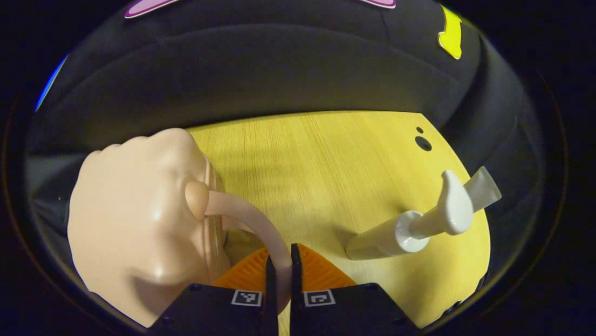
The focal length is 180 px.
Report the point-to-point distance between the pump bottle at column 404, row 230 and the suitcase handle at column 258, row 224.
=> It comes to 11.7 cm.
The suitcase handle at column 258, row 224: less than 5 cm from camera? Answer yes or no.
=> no
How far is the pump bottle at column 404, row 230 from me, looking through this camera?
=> It's roughly 11.6 cm from the lens.
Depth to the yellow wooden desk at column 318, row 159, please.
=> Around 30.8 cm.
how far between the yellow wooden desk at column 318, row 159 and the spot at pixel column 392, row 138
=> 20.5 cm or so.
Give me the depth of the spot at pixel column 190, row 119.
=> Roughly 28.4 cm.
